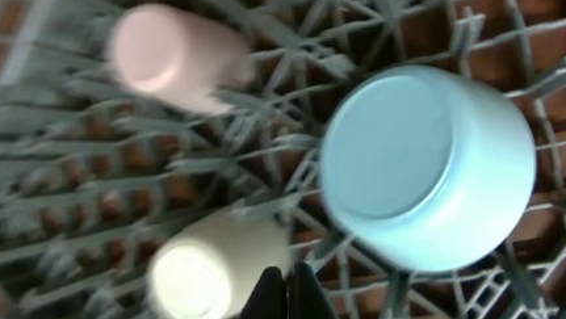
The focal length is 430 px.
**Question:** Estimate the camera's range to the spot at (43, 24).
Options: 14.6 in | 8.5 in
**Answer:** 14.6 in

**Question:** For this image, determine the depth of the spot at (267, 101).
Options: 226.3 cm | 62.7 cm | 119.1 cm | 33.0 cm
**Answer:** 33.0 cm

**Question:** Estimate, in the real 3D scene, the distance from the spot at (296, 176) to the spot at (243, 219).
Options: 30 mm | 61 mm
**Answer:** 61 mm

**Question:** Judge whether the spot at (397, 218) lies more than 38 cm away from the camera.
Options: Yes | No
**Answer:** No

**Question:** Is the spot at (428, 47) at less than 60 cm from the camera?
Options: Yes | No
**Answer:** Yes

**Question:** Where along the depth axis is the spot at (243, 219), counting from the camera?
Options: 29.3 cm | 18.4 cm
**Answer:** 29.3 cm

